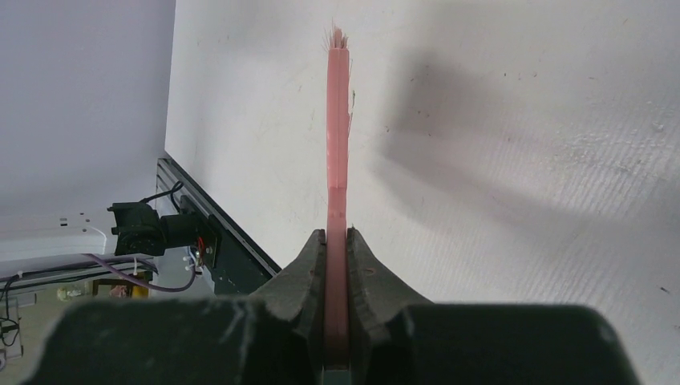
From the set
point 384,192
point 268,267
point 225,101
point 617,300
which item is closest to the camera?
point 617,300

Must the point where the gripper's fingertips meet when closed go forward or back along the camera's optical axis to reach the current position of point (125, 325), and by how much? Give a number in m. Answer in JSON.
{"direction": "back", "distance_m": 0.118}

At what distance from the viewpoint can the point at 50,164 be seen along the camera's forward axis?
29.42 inches

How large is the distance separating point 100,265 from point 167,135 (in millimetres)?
397

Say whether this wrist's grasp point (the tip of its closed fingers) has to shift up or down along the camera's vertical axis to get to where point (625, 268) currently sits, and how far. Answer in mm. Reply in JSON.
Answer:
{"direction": "down", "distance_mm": 26}

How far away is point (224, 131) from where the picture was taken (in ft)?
1.872

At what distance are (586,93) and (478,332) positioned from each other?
0.226 meters

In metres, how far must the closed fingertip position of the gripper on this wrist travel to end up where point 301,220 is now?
0.273

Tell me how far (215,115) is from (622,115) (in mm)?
559

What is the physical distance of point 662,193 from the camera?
0.577ft

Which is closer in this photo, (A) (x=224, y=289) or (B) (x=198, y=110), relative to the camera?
(A) (x=224, y=289)

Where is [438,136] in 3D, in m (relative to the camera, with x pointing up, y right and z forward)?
(0.043, 0.081, 0.274)

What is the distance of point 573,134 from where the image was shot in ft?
0.672

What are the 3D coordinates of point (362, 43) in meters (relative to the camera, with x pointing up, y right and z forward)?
(0.141, 0.025, 0.331)

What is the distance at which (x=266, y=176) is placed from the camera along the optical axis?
475mm

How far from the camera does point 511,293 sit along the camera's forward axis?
0.772 ft

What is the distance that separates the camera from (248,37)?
1.637ft

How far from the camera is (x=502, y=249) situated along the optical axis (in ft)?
0.784

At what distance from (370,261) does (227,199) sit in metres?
0.508

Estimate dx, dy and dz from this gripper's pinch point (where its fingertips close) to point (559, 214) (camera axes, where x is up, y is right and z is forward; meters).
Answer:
(0.003, 0.140, 0.063)

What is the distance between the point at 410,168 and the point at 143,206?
1.700 ft

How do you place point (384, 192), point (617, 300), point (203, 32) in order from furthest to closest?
point (203, 32) > point (384, 192) > point (617, 300)

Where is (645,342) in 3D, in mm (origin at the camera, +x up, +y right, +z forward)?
(-83, 168, 183)

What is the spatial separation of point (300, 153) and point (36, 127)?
653mm

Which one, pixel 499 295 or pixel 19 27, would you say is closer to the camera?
pixel 499 295

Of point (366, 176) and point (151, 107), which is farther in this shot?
point (151, 107)

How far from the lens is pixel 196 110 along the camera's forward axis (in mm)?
663
